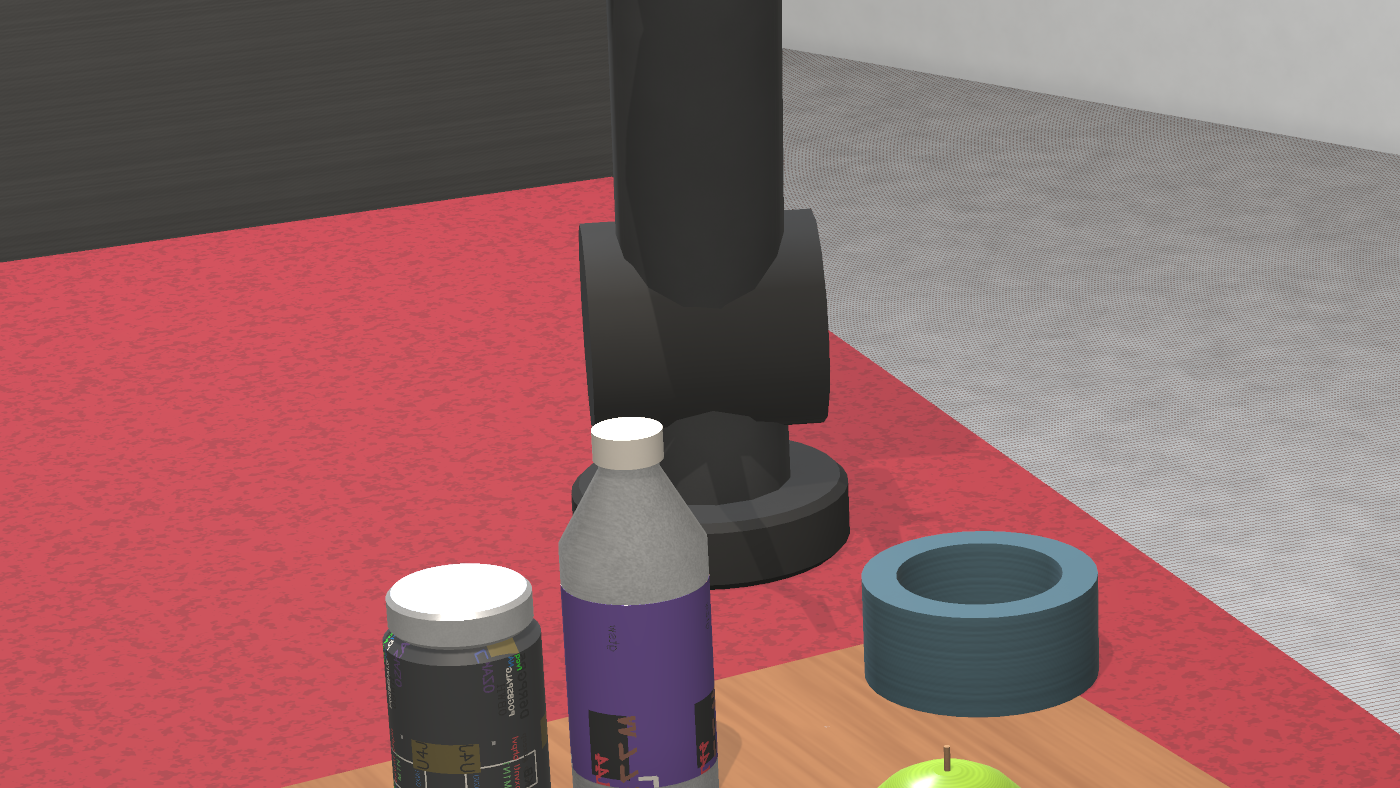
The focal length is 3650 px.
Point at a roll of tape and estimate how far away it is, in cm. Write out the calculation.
Location: (982, 642)
Edge pixels: (863, 627), (1098, 621)
Span in the image = sqrt((1098 - 863)**2 + (627 - 621)**2) = 235 px
Physical span ~ 10.6 cm
Distance = focal length * physical span / span in the image = 3650 * 10.6 / 235 = 164.6 cm
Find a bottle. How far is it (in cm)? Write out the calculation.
Location: (637, 622)
Edge pixels: (562, 608), (710, 600)
Span in the image = sqrt((710 - 562)**2 + (608 - 600)**2) = 148 px
Physical span ~ 6.2 cm
Distance = focal length * physical span / span in the image = 3650 * 6.2 / 148 = 152.9 cm
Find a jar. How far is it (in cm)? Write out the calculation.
Location: (465, 680)
Edge pixels: (386, 683), (543, 673)
Span in the image = sqrt((543 - 386)**2 + (683 - 673)**2) = 157 px
Physical span ~ 6.3 cm
Distance = focal length * physical span / span in the image = 3650 * 6.3 / 157 = 146.5 cm
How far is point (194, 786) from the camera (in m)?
1.602
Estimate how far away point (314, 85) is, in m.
2.442
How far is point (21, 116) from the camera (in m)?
2.378
